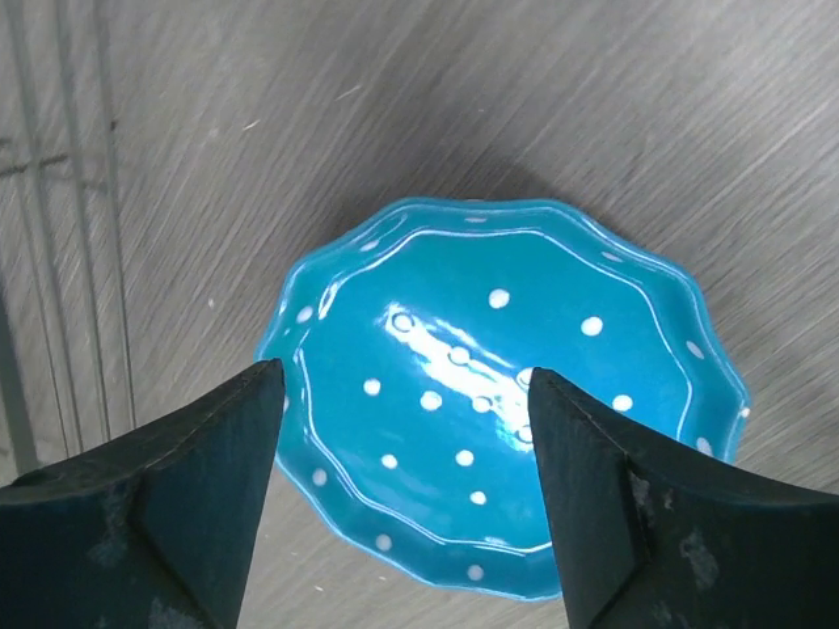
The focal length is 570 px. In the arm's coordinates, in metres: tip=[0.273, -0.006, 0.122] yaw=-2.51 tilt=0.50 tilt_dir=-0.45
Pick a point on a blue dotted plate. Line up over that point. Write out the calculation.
Blue dotted plate: pixel (469, 291)
Where the gripper would land: (456, 276)
Error right in the image ≈ 0.005 m
Error up in the image ≈ -0.006 m
Image right, in the arm's axes = (cos(yaw), sin(yaw)) = (cos(-2.51), sin(-2.51)) = (-0.807, -0.590)
Image up, in the arm's axes = (-sin(yaw), cos(yaw)) = (0.590, -0.807)
Move = error right × image right + error up × image up = 0.005 × (-0.807, -0.590) + (-0.006) × (0.590, -0.807) = (-0.008, 0.002) m
Target = tip + move = (0.273, -0.006) + (-0.008, 0.002) = (0.265, -0.004) m
Distance to move = √((-0.008)² + 0.002²) = 0.008 m
Lined up to begin with (within 0.02 m)? 0.008 < 0.02, so yes
